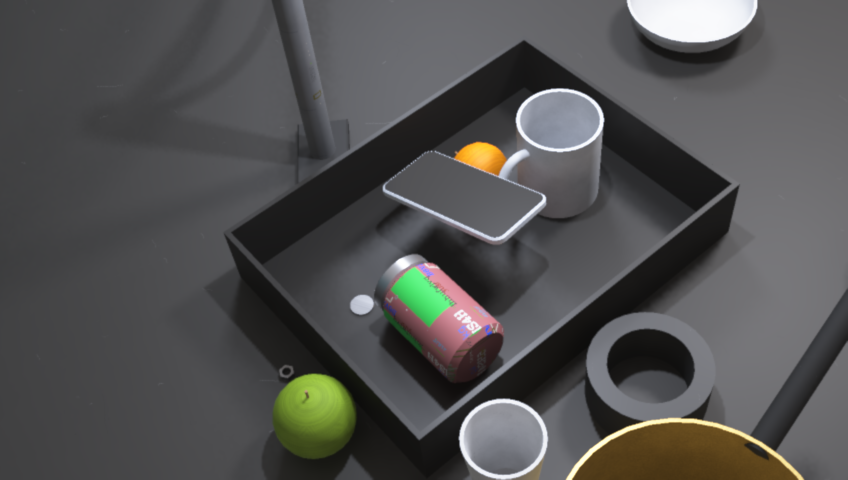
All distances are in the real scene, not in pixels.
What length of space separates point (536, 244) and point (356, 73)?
33.6cm

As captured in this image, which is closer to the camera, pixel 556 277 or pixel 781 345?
pixel 781 345

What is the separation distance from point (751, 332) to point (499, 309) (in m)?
0.238

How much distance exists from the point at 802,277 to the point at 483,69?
1.289 feet

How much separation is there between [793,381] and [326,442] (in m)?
0.387

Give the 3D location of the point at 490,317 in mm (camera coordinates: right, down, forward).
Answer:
(60, 70, 940)

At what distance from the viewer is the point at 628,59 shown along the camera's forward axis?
3.984 feet

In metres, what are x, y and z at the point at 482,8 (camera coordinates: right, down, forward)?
(0.073, -0.289, 1.292)

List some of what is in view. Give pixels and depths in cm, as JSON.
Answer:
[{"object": "bowl", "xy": [692, 22], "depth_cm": 123.8}, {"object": "phone", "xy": [465, 197], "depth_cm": 100.2}]

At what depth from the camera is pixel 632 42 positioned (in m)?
1.231

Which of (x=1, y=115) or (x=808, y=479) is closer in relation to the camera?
(x=808, y=479)

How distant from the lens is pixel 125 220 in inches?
44.39

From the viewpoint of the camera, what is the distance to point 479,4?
129.7 cm

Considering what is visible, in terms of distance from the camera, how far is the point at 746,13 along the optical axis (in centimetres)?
120.6

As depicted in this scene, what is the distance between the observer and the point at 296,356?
1002 millimetres

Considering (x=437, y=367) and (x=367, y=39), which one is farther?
(x=367, y=39)

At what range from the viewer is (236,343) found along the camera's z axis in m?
1.018

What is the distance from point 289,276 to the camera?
105.8 cm
